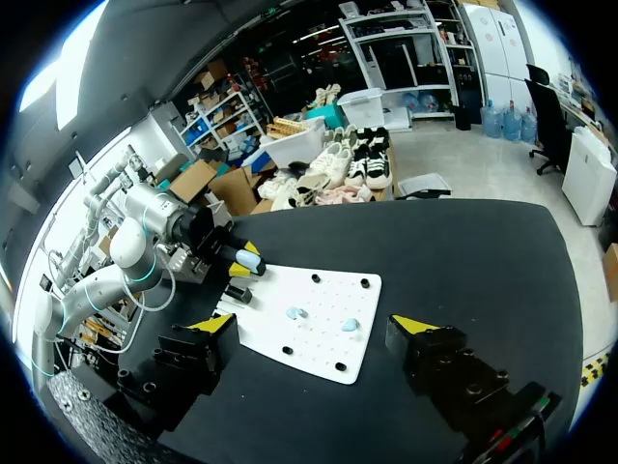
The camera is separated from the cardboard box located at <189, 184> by 49.6 inches.
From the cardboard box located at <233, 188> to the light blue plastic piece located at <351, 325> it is 65.1 inches.
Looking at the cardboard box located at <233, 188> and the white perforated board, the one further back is the cardboard box.
